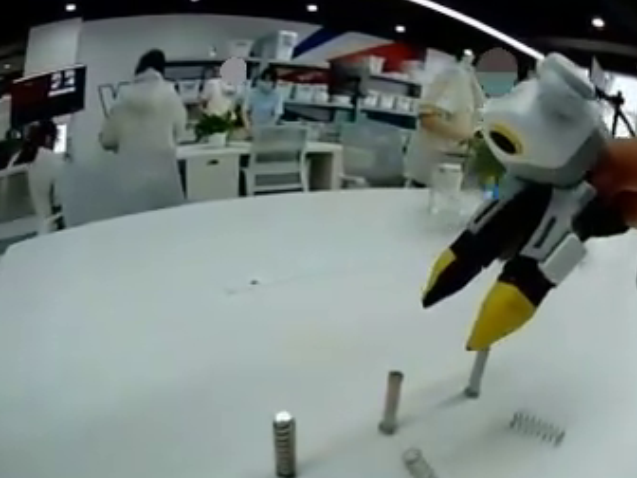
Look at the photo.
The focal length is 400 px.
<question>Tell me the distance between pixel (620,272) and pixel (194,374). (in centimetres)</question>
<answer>Roughly 96.0 centimetres</answer>
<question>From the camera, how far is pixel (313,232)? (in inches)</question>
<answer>Roughly 34.1 inches</answer>
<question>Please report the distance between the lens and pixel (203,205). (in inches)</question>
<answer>Roughly 43.2 inches</answer>
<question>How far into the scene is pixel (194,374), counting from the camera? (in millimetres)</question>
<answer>Roughly 376 millimetres</answer>
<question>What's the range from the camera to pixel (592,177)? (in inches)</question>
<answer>Roughly 8.6 inches</answer>
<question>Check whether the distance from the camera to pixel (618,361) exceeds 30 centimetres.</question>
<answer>Yep</answer>
